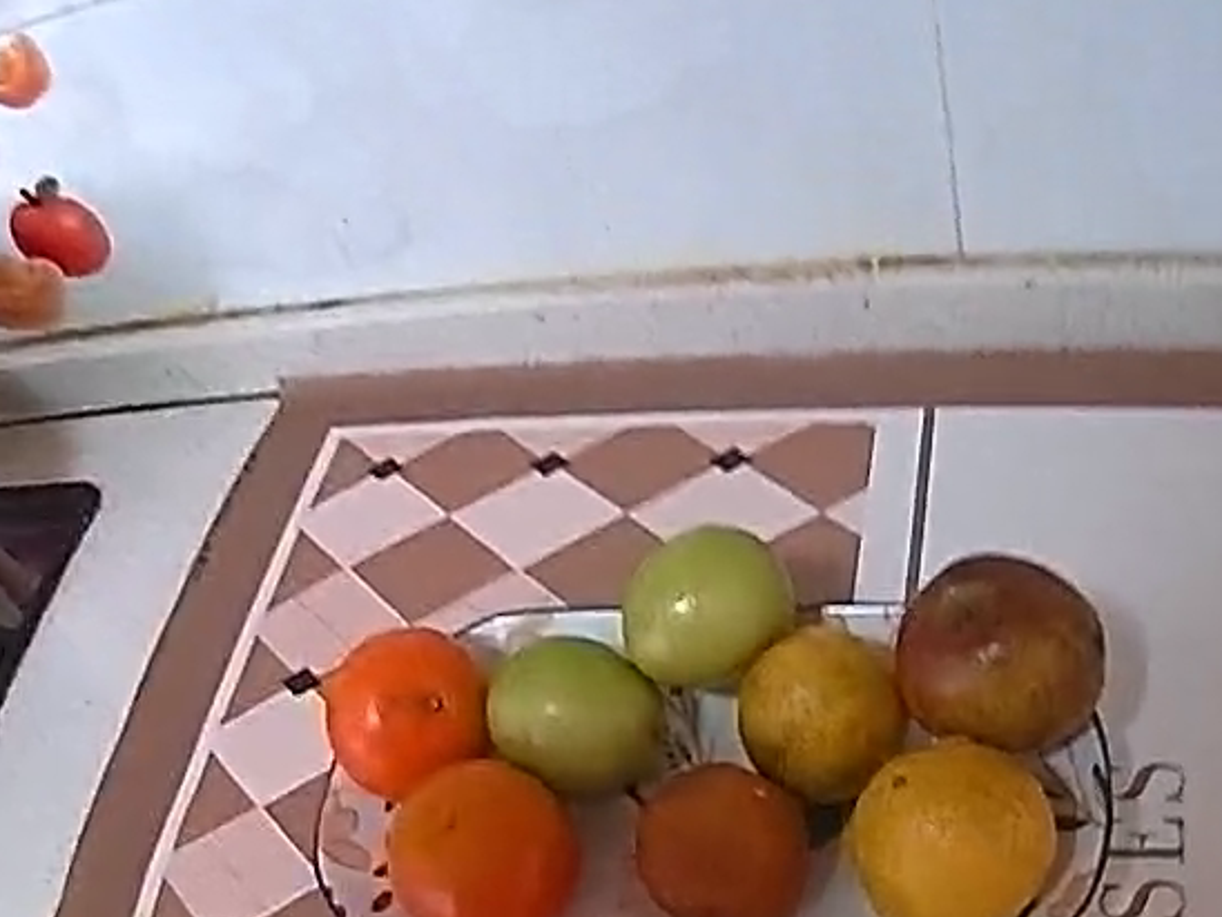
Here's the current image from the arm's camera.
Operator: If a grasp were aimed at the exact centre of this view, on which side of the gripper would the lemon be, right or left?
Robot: Right
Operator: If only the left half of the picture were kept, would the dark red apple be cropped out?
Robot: Yes
